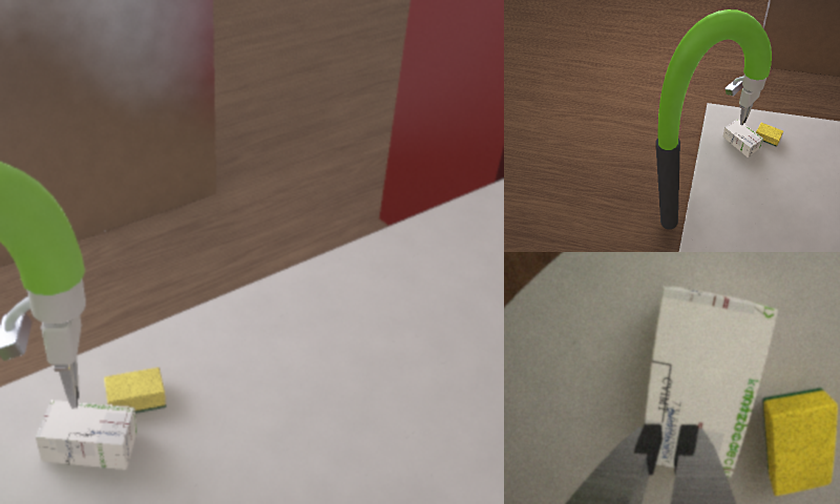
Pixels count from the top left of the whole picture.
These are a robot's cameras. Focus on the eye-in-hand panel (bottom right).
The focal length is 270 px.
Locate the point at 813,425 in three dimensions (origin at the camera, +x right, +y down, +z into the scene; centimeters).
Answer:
(10.9, 3.8, 18.3)

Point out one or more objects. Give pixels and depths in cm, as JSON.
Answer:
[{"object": "box", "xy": [707, 368], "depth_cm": 16.0}, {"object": "sponge", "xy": [800, 440], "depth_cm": 18.8}]

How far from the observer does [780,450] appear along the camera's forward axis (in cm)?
19.3

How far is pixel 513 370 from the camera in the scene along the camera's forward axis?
24.7 cm

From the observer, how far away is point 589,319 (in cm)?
21.7

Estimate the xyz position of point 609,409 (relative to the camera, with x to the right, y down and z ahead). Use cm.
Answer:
(-5.8, 2.9, 24.4)

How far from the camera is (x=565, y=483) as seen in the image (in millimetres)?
289

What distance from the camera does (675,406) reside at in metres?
0.171

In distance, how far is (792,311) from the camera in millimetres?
191

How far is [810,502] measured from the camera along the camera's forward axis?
253mm

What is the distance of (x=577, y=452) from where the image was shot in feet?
0.881
